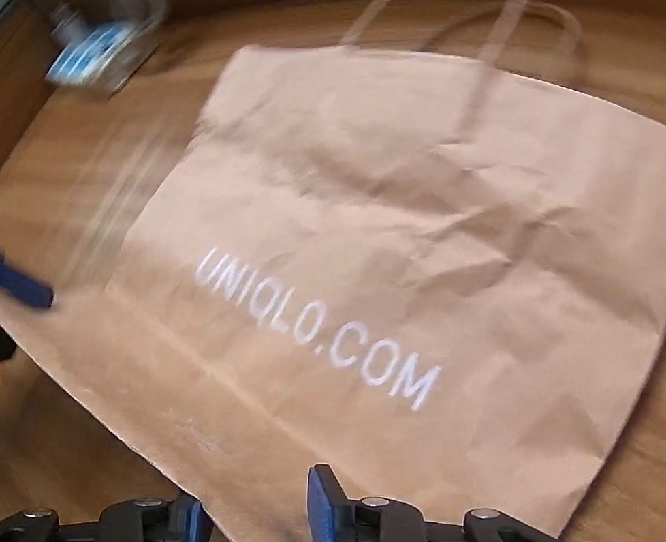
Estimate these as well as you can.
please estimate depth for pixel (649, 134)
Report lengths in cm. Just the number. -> 21.4
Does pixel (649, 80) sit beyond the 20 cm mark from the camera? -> yes
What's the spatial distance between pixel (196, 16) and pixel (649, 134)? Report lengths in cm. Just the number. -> 47.4
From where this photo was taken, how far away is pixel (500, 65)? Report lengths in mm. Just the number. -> 289
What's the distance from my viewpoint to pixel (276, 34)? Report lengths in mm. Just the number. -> 411
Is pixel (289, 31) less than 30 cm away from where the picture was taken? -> no
